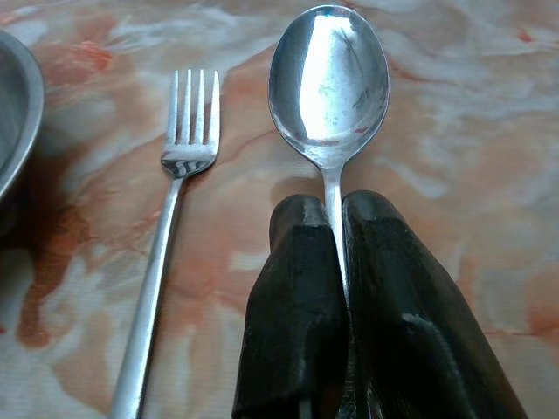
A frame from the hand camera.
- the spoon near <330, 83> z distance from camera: 13.0 cm.
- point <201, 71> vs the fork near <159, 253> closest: The fork near <159, 253>.
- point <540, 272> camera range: 11.7 cm.
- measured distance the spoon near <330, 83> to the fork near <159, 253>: 8.6 cm.
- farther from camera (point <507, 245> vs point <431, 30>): Point <431, 30>.
